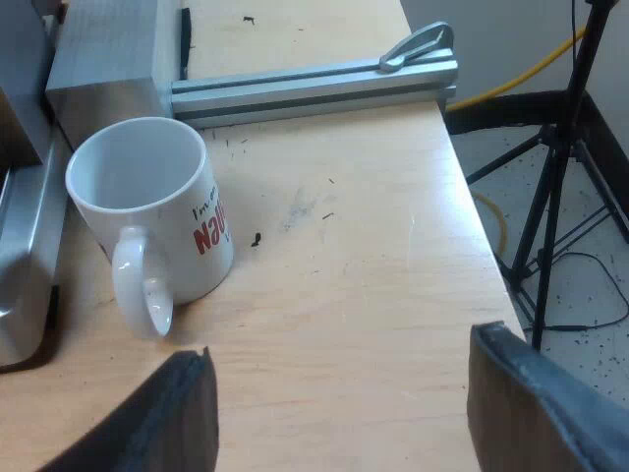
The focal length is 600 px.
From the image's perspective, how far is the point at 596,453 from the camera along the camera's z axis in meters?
0.073

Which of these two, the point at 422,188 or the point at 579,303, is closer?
the point at 422,188

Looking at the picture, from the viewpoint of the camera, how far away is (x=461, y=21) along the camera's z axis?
137.9 cm

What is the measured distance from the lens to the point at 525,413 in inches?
3.63

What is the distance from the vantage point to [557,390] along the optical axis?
0.289 feet

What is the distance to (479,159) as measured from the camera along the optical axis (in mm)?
1597

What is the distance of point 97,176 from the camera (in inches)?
14.71

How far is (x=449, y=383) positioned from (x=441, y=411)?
1.8 cm

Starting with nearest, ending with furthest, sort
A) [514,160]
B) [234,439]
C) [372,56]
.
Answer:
[234,439], [372,56], [514,160]

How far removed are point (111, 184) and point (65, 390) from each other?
0.131m

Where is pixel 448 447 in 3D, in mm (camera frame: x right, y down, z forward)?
(68, 110, 330)

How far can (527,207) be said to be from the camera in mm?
1506

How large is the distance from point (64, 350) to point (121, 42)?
0.234 meters

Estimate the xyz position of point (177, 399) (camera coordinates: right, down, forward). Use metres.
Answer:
(-0.023, 0.024, 0.096)

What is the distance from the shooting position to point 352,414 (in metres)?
0.346

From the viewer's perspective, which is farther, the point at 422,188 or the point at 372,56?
the point at 372,56

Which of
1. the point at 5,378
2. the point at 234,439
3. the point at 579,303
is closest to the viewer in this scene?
the point at 234,439

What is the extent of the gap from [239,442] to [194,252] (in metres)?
0.116

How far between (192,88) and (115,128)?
0.144 meters

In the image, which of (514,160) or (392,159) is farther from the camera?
(514,160)

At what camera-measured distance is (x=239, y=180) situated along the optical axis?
47.3 cm

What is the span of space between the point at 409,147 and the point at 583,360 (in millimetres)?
932

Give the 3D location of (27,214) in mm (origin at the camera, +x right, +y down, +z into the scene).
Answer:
(-190, -20, 388)
